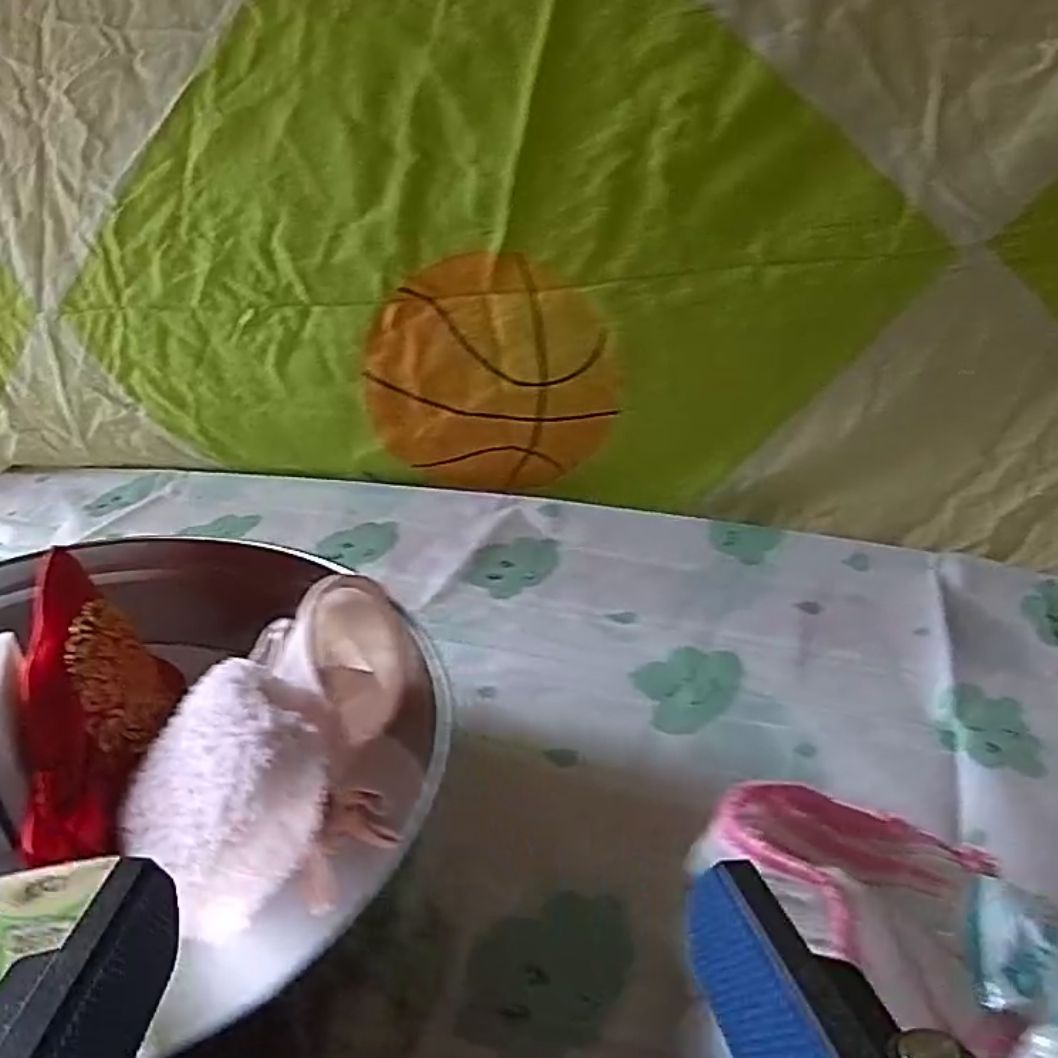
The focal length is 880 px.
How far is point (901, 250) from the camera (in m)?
0.337
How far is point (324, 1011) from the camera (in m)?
0.162
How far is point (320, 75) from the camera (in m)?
0.387
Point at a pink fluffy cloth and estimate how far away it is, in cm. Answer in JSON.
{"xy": [243, 794], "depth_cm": 21.0}
